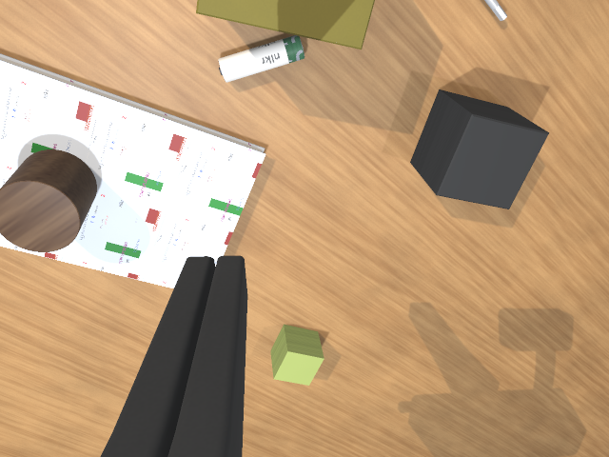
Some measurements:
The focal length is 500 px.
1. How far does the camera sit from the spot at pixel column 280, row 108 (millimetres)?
Roughly 322 millimetres.
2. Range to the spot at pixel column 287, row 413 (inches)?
I'd say 18.8 inches.
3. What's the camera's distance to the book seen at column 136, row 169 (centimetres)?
Around 31.9 centimetres.
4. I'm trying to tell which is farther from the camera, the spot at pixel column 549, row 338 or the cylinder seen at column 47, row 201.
My answer is the spot at pixel column 549, row 338.
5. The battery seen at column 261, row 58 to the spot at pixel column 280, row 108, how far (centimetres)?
Estimated: 3.9 centimetres.
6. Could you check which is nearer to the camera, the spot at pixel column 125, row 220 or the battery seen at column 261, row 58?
The battery seen at column 261, row 58 is closer.
